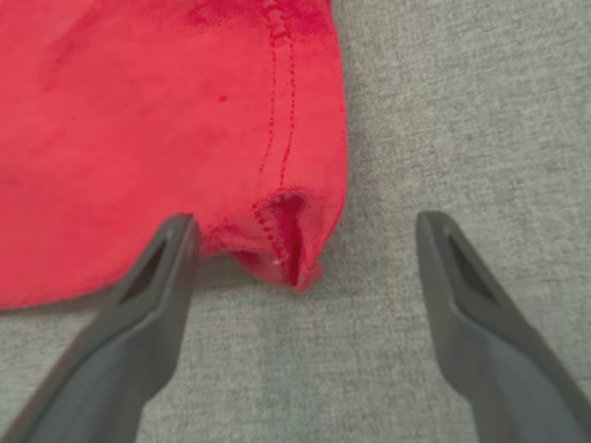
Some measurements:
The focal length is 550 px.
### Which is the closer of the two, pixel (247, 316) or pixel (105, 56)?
Pixel (247, 316).

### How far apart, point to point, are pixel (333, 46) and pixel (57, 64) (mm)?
95 millimeters.

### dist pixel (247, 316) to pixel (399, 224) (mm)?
39 millimeters.

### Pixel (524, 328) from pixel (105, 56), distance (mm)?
139 millimeters.

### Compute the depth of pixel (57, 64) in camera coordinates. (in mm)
173 millimeters.

